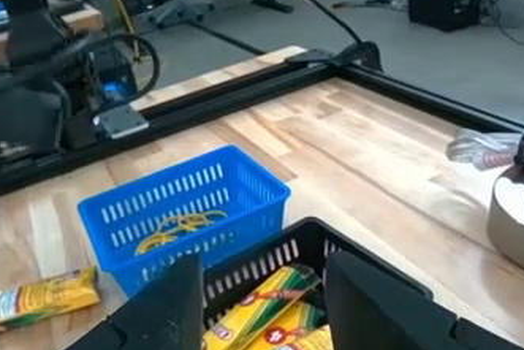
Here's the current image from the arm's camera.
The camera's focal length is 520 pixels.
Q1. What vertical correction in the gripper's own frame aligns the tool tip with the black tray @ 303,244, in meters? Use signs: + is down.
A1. +0.106

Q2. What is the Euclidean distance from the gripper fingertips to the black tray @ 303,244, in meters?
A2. 0.262

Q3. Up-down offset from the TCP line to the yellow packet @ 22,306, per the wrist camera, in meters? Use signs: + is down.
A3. +0.167

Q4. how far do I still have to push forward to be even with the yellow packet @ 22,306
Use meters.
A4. 0.251

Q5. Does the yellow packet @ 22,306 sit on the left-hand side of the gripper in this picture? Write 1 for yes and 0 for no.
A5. 1

